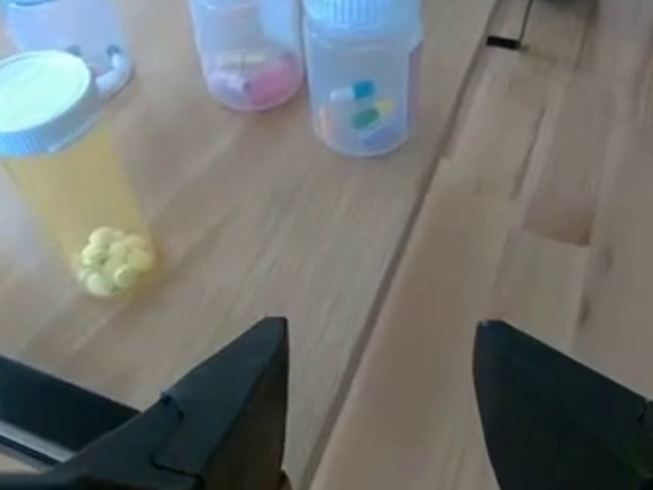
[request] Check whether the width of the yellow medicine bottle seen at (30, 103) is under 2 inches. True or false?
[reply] True
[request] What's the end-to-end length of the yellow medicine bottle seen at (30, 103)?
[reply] ~2.5 inches
